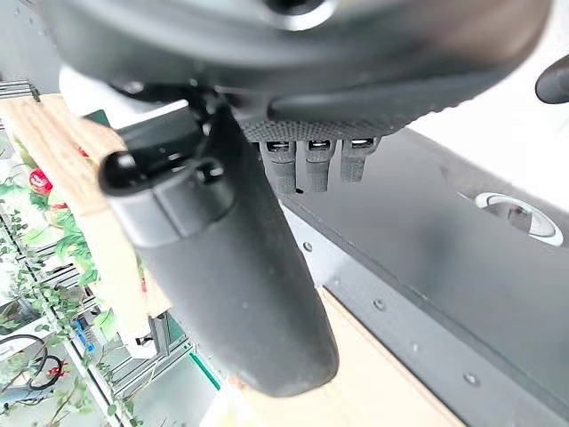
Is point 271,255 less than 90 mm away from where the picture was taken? yes
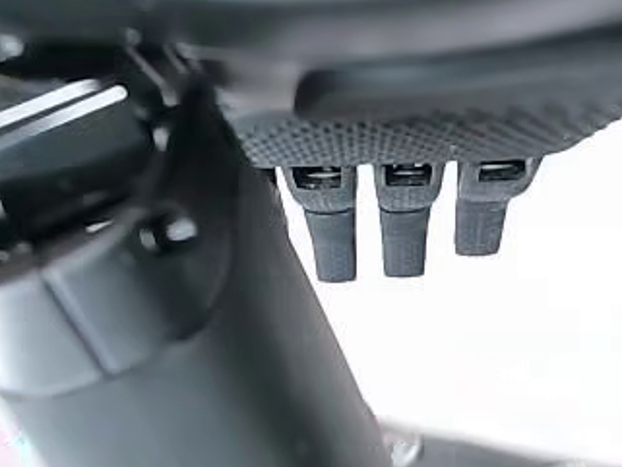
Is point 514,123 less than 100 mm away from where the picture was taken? yes
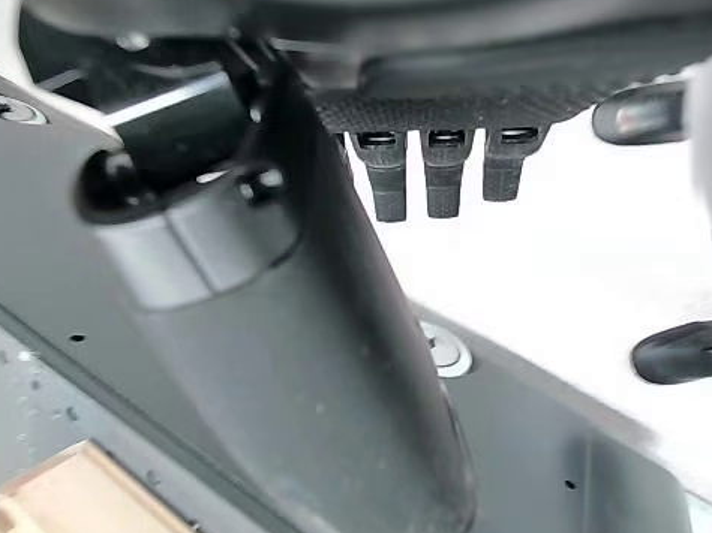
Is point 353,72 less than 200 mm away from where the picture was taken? yes
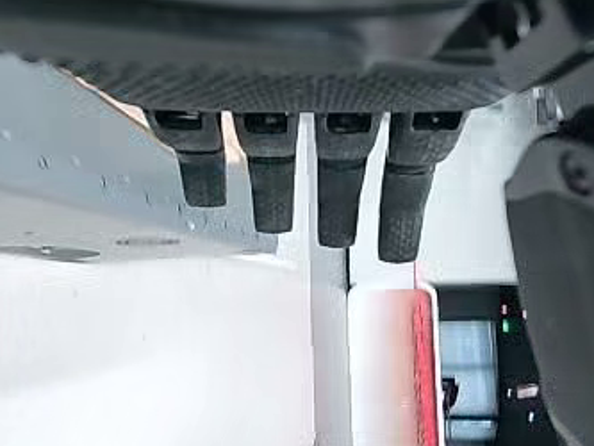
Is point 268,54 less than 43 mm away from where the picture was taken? no
